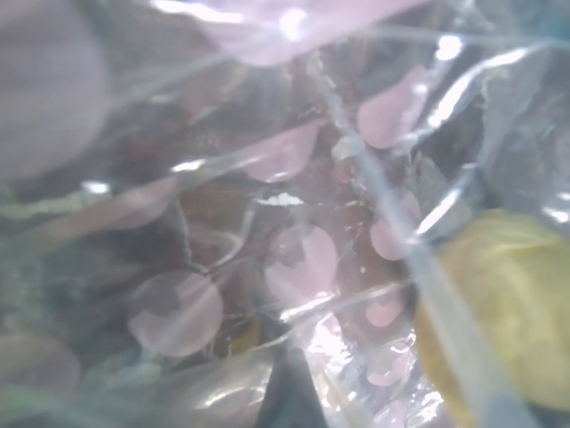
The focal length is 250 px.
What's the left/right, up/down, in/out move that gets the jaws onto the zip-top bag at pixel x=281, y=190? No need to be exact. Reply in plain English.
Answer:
About 0 cm to the left, 6 cm up and 1 cm forward.
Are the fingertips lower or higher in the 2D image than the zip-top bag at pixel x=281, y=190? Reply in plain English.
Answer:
In the 2D image, the fingertips appear lower than the zip-top bag at pixel x=281, y=190.
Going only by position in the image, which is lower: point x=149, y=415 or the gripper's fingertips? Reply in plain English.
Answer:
Point x=149, y=415 is lower in the image.
